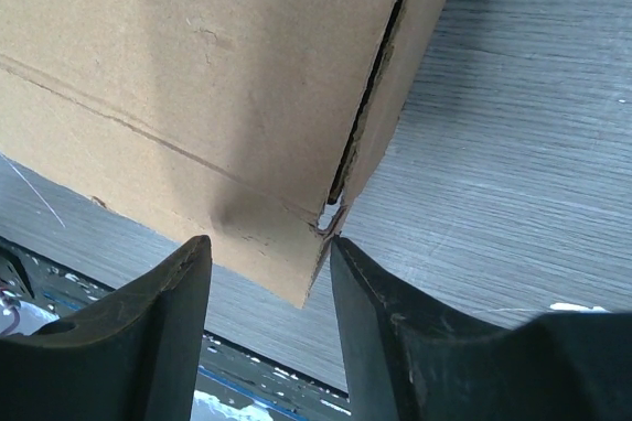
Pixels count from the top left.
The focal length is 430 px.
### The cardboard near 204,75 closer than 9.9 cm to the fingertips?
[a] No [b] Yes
[b] Yes

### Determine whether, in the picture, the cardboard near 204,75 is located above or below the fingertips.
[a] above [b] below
[a] above

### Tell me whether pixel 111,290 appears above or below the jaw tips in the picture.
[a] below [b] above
[a] below

